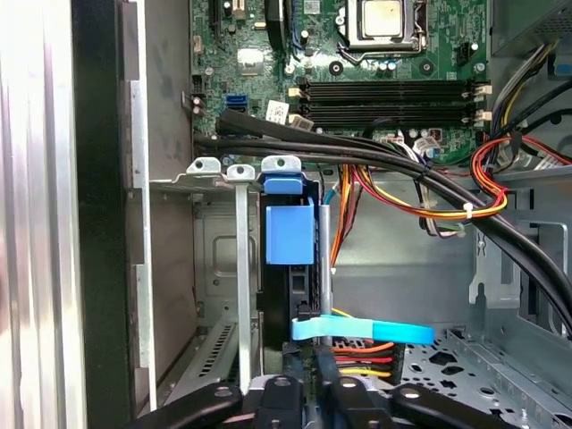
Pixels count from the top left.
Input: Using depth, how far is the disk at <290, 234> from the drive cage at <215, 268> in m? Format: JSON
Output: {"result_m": 0.174}
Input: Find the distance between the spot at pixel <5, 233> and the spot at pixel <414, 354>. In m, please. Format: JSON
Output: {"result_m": 0.372}
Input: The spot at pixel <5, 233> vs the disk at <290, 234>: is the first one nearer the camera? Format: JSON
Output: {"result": false}
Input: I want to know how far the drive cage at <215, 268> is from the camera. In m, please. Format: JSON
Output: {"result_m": 0.313}
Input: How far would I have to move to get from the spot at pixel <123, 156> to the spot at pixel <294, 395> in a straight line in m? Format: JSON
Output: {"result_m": 0.109}
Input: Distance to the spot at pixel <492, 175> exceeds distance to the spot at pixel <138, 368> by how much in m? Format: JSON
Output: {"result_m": 0.128}
